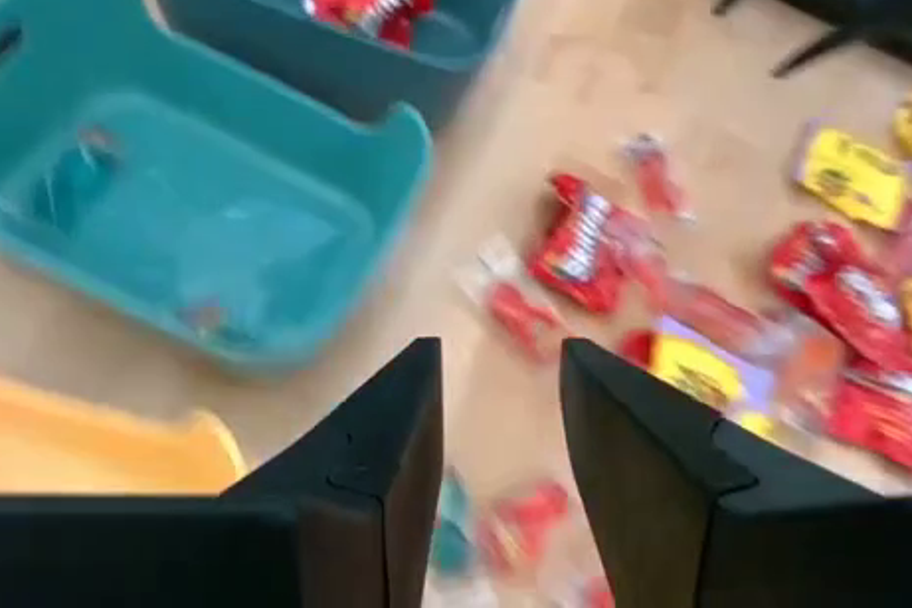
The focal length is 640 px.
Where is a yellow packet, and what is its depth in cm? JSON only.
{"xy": [847, 173], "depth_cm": 46.0}
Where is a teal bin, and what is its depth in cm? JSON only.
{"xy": [149, 171], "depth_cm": 33.7}
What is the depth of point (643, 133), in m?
0.444
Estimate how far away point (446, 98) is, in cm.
35.8
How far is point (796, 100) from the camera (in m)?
0.503
